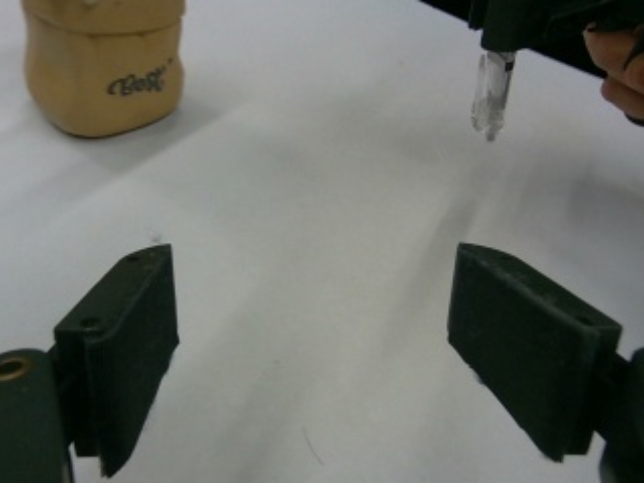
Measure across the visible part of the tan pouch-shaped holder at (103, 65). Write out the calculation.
Actual size: about 8.0 cm
Edge pixels: (25, 68), (182, 68)
Apparent size = 182 - 25 = 157 px
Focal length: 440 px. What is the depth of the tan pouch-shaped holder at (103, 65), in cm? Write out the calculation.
Depth = focal length * actual size / apparent size = 440 * 8.0 / 157 = 22.4 cm
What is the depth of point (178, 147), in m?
0.251
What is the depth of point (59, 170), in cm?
22.2
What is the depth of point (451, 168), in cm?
29.0
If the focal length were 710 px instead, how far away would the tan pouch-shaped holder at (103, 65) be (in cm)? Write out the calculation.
Depth = focal length * actual size / apparent size = 710 * 8.0 / 157 = 36.2 cm
